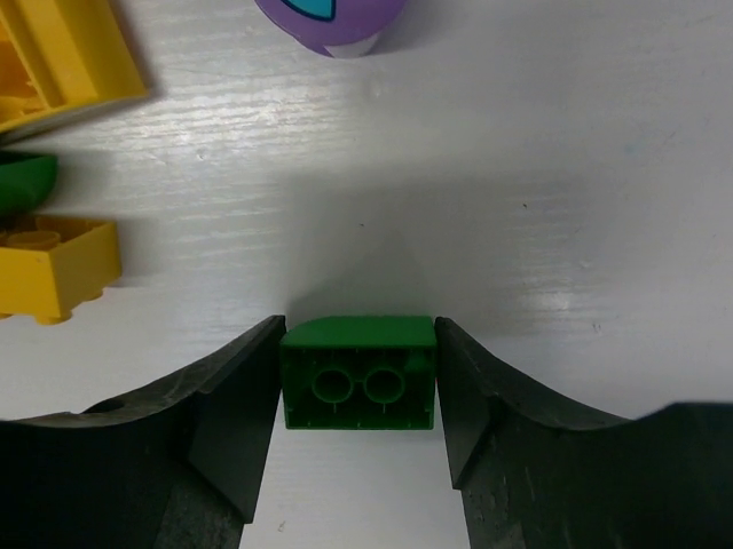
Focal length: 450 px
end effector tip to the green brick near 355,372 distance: 2.0 cm
